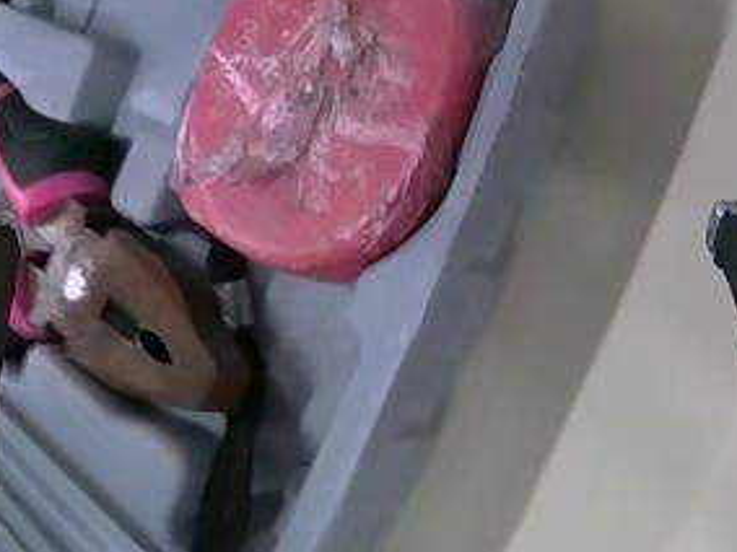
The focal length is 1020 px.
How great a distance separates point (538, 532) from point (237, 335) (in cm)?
6.2

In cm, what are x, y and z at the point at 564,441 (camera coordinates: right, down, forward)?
(2.6, 2.2, 14.4)

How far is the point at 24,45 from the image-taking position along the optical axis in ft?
0.738

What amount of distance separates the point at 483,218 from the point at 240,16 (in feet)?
0.205

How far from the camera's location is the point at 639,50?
0.142 meters

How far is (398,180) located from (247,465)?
57mm

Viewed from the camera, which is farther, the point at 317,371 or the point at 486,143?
the point at 317,371

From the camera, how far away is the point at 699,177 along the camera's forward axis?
0.136 meters

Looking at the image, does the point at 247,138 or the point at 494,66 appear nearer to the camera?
the point at 494,66

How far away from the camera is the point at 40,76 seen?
0.219 m

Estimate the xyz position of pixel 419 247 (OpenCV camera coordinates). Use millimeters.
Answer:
(7, -4, 148)

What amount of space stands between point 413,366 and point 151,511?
2.40 inches

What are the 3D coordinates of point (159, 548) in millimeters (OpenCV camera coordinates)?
(-36, 46, 175)

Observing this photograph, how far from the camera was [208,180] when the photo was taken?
0.175 m

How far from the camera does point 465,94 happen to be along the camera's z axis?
0.143 metres

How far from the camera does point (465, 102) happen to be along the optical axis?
14.4 centimetres

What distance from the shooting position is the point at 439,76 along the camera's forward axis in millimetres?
142

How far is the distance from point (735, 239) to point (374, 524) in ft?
0.241

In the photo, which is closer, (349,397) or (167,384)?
(349,397)

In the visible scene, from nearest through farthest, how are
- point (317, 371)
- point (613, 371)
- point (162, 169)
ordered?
point (613, 371), point (317, 371), point (162, 169)

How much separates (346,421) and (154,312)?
0.053m

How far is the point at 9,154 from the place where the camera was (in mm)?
212

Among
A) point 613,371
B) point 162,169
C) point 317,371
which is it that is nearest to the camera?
point 613,371
